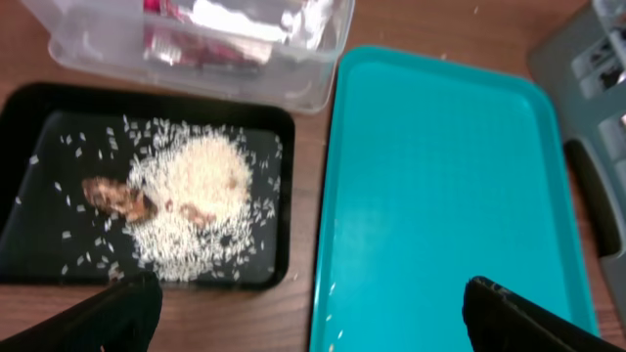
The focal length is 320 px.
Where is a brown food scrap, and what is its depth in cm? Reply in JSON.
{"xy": [110, 196], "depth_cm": 28.6}
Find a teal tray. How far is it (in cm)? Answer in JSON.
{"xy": [446, 210], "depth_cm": 36.5}
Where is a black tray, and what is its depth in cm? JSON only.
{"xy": [51, 111], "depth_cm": 32.6}
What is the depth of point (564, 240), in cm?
36.9
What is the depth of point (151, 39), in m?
0.31
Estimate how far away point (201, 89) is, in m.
0.37
